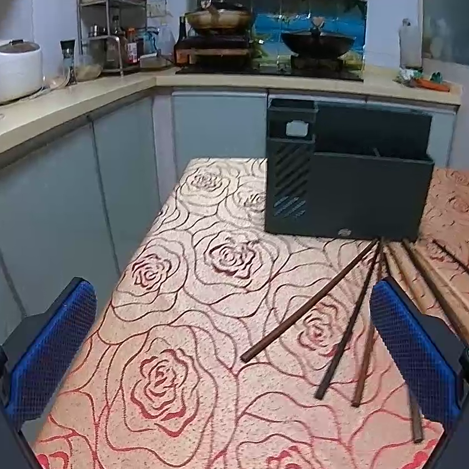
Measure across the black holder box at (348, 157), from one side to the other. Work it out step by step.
Actual span ≈ 16.6 cm
Edge pixels: (344, 237), (352, 105)
Apparent span = √((352 − 344)² + (237 − 105)²) = 132 px
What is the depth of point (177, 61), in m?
1.678
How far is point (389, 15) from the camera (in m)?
1.463
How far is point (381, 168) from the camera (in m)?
0.374
